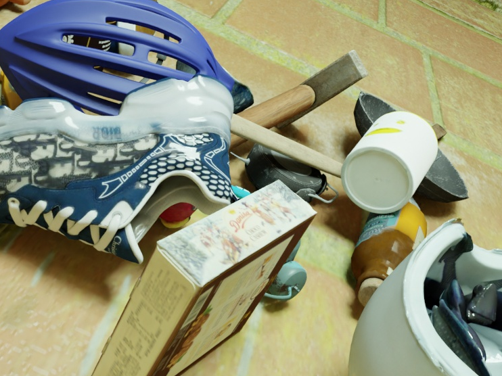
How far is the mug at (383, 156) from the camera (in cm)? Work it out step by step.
Opposite edges: (424, 119), (356, 205)
Actual span ≈ 12.2 cm
Span in the image = √((424 - 356)² + (205 - 119)²) = 110 px
Focal length ≈ 620 px
Distance = focal length × actual span / span in the image = 620 × 12.2 / 110 = 68.8 cm
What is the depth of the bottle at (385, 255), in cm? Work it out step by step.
Opposite edges: (423, 213), (355, 291)
Actual span ≈ 10.8 cm
Span in the image = √((423 - 355)² + (291 - 213)²) = 103 px
Distance = focal length × actual span / span in the image = 620 × 10.8 / 103 = 65.0 cm
